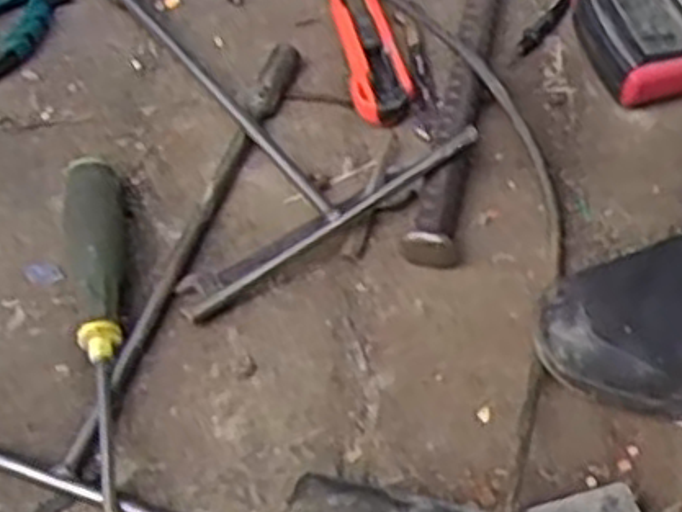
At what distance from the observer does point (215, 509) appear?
1.670 ft

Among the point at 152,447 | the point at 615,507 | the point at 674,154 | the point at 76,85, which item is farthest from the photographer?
the point at 76,85

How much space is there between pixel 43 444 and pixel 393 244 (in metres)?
0.209

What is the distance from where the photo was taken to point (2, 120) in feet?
2.239

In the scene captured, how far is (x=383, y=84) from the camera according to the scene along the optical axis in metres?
0.655

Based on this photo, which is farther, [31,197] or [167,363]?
[31,197]

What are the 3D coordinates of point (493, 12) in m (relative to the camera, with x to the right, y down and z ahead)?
(0.096, -0.154, 0.687)

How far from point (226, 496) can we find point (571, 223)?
0.242m

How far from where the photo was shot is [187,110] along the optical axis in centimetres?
67.1

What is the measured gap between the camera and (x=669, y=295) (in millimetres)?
514

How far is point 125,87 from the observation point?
0.696m

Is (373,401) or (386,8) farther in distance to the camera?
(386,8)

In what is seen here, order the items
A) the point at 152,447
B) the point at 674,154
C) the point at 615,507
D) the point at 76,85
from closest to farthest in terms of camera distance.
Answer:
the point at 615,507 < the point at 152,447 < the point at 674,154 < the point at 76,85

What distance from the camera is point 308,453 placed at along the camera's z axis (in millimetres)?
523

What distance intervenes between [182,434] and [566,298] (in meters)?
0.199

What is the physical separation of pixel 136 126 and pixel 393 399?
247 mm

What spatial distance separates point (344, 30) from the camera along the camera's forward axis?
0.687 metres

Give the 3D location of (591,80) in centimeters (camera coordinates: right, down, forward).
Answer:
(15.5, -10.8, 66.8)

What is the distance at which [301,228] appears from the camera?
0.601 metres

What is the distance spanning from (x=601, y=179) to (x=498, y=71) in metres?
0.103

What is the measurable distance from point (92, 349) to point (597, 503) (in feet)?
0.835

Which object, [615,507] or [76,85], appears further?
[76,85]

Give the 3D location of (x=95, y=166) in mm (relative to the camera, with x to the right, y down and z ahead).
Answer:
(-135, -49, 604)
